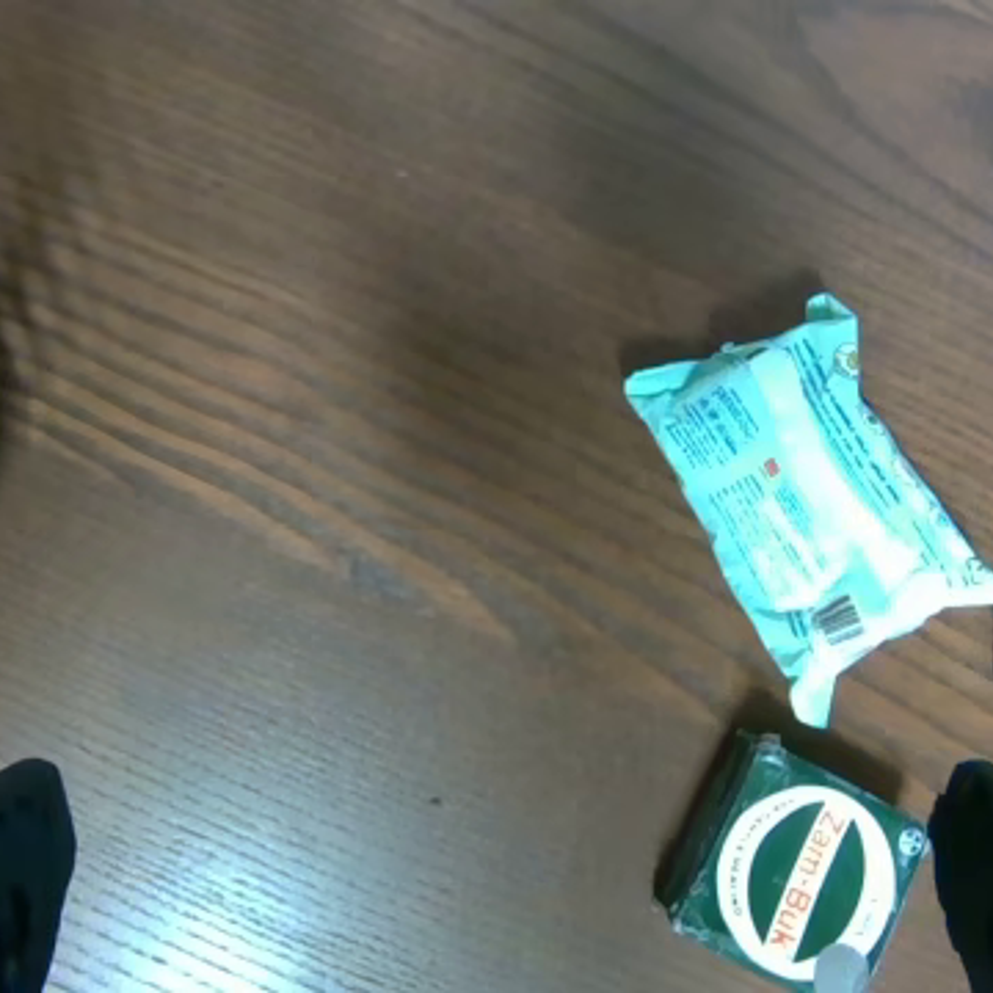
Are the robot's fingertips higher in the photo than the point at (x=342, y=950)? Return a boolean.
True.
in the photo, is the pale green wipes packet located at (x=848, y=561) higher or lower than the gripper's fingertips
The pale green wipes packet located at (x=848, y=561) is higher in the photo.
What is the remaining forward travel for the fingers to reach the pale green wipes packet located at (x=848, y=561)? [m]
0.165m ahead.
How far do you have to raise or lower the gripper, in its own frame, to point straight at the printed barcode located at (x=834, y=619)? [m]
Move 0.081m down.
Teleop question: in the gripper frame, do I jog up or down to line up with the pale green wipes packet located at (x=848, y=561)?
It's down in the gripper's frame.
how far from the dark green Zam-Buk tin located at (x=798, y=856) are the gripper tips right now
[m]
Estimated at 0.210m.
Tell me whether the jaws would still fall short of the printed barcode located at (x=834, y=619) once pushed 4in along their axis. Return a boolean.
True
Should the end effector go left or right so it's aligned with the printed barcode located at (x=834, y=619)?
Right, as far as I can tell.
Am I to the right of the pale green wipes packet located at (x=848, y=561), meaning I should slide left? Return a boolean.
False
